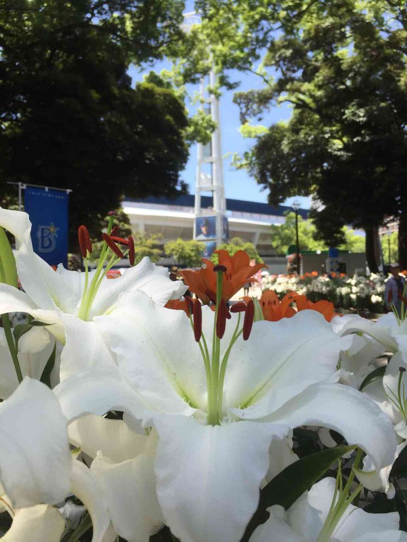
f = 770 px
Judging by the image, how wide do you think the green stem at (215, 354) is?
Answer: 0.4 centimetres.
